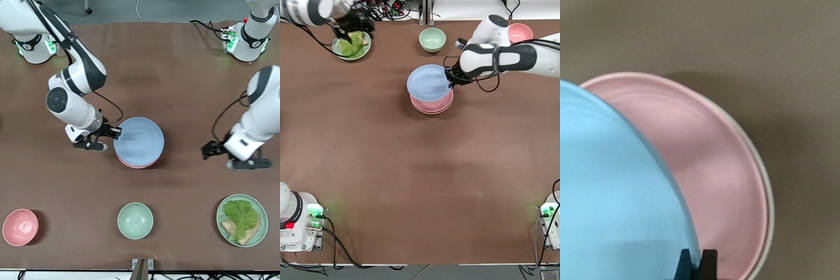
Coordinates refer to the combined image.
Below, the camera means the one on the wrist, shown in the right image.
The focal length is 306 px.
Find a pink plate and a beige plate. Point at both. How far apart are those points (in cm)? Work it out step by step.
Pink plate: at (710, 178), depth ≈ 23.5 cm
Beige plate: at (771, 226), depth ≈ 22.2 cm
Gap in the image plane ≈ 5.6 cm
Depth gap = 23.5 − 22.2 = 1.3 cm
Distance = √(gap in the image plane² + depth gap²) = √(5.6² + 1.3²) = 5.7 cm
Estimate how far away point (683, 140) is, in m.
0.236
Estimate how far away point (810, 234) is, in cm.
23.7
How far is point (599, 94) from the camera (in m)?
0.246
